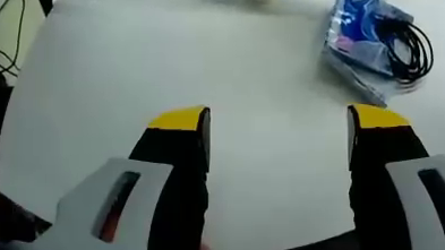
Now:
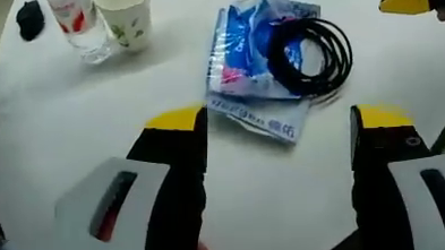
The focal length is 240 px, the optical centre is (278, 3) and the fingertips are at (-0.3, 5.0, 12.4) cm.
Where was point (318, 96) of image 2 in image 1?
[402, 81]
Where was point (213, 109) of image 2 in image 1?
[331, 58]
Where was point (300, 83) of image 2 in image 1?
[395, 64]
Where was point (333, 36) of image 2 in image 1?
[419, 42]
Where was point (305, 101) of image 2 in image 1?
[393, 81]
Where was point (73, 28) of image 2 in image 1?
out of view
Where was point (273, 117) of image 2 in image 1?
[369, 83]
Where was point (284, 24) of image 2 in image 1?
[387, 20]
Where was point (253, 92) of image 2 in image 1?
[362, 58]
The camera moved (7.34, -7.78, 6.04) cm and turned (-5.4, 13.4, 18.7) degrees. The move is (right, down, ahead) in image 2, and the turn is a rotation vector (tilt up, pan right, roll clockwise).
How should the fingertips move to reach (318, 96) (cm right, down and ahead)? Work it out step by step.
Match in image 1: (402, 81)
Lens distortion: significant, but it mostly cancels in the depth
With the camera's turn undone = (402, 81) rotated by (5.4, -13.4, -18.7) degrees = (349, 21)
Parallax in y = 21 - 96 = -75 px
Pixels from centre = 21 - 3 = 18 px
Depth = (focal length × move down - pixels from centre × move ahead) / parallax = (240 × (-7.78) - 18 × 6.04) / (-75) = (-1867.2 - 108.72) / (-75) = -1975.92 / (-75) = 26.3 cm
Right of the camera ≈ 4.7 cm
Down from the camera ≈ 10.9 cm
Offset = (right, down, depth) - fingertips = (4.7, 10.9, 26.3) - (-0.3, 5.0, 12.4) = (5.0, 5.9, 13.9) cm
If I closed now, would that point be between the fingertips? no
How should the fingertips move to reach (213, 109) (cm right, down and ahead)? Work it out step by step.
Match in image 1: (331, 58)
Lens distortion: too large to triangulate
Depth by eye ≈ 21.0 cm
Right of the camera ≈ -6.3 cm
Down from the camera ≈ 10.3 cm
Offset = (right, down, depth) - fingertips = (-6.3, 10.3, 21.0) - (-0.3, 5.0, 12.4) = (-6.0, 5.3, 8.6) cm
If I closed now, would that point be between the fingertips? no
